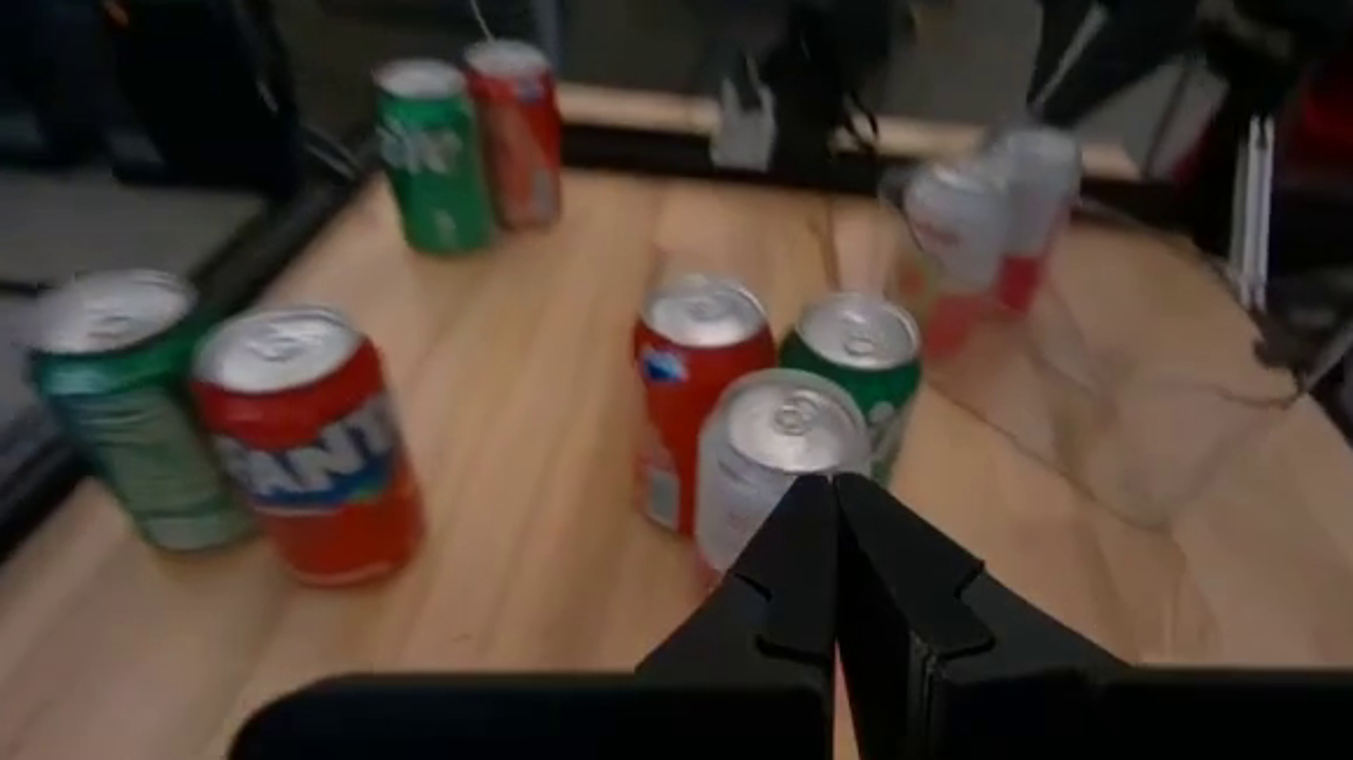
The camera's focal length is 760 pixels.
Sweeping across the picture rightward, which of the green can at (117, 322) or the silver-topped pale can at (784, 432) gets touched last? the silver-topped pale can
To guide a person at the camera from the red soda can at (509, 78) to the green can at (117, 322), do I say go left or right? left
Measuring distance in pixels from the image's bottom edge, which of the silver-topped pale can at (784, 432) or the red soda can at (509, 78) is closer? the silver-topped pale can
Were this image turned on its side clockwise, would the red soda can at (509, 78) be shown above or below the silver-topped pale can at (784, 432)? above
